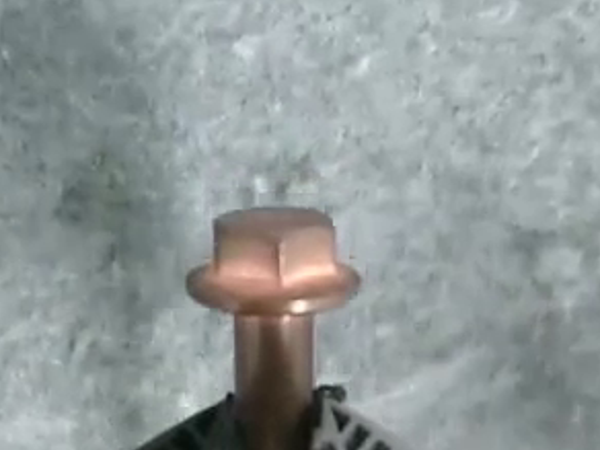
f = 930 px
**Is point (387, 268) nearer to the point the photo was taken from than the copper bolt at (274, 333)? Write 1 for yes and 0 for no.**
0

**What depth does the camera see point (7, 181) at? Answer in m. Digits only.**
0.154

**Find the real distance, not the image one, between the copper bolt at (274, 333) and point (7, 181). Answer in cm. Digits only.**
5.9

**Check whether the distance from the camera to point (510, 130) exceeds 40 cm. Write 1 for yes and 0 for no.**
0

